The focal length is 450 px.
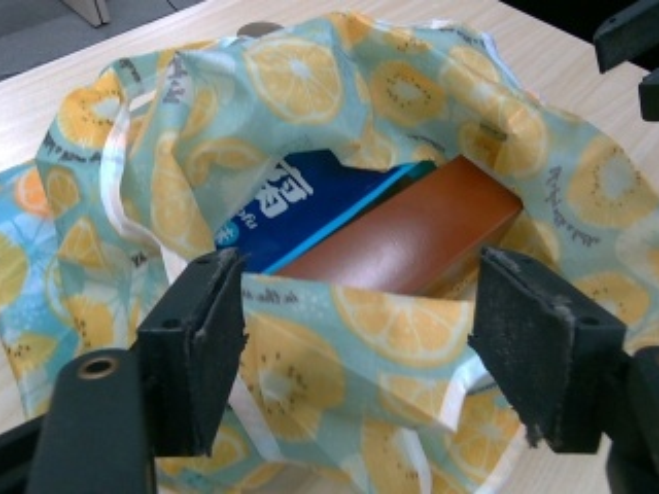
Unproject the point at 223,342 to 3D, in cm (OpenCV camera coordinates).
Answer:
(-2.0, 1.8, 8.5)

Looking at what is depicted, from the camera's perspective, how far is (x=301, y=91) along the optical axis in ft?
0.660

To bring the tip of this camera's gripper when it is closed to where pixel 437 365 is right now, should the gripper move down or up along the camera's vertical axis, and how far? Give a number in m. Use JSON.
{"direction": "down", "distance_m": 0.032}

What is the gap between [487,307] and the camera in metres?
0.096

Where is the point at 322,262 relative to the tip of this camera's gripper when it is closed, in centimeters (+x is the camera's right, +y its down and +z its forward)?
(-1.2, 0.0, 10.1)

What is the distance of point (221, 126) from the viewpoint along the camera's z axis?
19.2cm

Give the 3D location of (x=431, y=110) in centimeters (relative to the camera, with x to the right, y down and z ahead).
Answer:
(6.1, -8.2, 26.9)

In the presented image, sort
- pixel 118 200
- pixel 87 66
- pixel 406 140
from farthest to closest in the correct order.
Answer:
pixel 87 66, pixel 406 140, pixel 118 200

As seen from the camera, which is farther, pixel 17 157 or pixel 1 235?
pixel 17 157

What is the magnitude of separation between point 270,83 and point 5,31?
6.168 feet

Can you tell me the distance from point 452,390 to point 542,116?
5.94 inches

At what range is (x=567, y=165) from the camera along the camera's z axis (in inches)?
8.85

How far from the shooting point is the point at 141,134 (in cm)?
17.9

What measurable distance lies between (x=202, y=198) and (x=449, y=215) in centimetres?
12.7

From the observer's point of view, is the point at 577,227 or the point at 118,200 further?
the point at 577,227

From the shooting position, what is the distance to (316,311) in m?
0.152

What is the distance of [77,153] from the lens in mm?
180

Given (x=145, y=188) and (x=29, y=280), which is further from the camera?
(x=29, y=280)

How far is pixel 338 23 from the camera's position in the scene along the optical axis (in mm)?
235

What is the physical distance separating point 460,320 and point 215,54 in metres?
0.145

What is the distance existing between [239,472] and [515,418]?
146 millimetres

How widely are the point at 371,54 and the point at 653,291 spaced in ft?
0.627

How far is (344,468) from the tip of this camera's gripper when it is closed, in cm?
7.7

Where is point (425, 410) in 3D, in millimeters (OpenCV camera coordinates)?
(30, 52, 141)

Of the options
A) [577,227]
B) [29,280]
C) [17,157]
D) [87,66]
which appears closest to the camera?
[29,280]

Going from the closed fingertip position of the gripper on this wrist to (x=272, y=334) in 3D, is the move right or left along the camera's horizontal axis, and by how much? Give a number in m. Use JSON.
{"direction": "left", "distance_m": 0.026}

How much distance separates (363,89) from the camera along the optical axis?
239 mm
